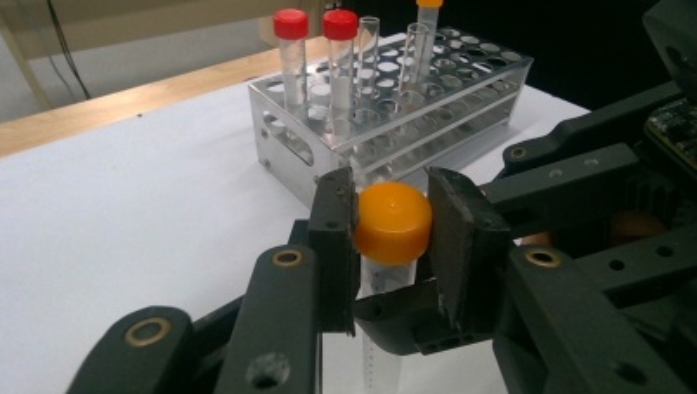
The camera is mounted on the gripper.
Where in the image do you see an orange cap, and how far from the camera (in inches)? -> (396, 223), 4 inches
Need depth of point (9, 40) from the camera. Roughly is fine. -> about 45 inches
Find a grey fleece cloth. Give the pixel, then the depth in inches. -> I can't tell, because I don't see any grey fleece cloth.
Is point (162, 292) or is point (85, 224) the farther one from the camera? -> point (85, 224)
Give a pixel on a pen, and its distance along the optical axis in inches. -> There isn't a pen in this view.
